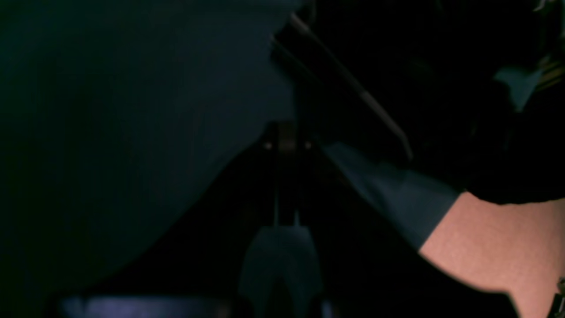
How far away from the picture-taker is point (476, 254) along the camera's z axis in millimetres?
1130

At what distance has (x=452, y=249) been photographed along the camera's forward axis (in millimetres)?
1103

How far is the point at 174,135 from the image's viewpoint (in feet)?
0.622

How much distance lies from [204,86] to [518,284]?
5.467ft

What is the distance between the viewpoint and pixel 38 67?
176 millimetres

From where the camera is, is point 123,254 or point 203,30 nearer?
point 123,254

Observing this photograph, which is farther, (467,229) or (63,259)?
(467,229)

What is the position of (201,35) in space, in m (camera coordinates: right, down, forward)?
(-0.076, -0.111, 0.211)

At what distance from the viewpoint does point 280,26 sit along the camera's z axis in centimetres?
23.1

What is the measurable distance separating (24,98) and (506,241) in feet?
5.565

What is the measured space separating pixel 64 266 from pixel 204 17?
0.220 metres

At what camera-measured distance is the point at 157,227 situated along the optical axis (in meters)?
0.174

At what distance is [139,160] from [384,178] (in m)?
0.207

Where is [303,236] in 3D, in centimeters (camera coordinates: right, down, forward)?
(1.3, 6.1, 19.6)

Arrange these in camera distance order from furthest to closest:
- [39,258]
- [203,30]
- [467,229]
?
[467,229]
[203,30]
[39,258]

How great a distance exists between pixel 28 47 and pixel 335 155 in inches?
10.10

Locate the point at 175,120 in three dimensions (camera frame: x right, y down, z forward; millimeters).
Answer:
(-89, -32, 192)

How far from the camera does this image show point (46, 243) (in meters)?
0.157

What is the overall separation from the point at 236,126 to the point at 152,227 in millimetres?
99

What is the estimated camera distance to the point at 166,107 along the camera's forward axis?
0.631ft

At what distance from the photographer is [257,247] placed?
0.612 feet

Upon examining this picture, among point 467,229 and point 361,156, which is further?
point 467,229

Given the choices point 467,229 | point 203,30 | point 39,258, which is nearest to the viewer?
point 39,258
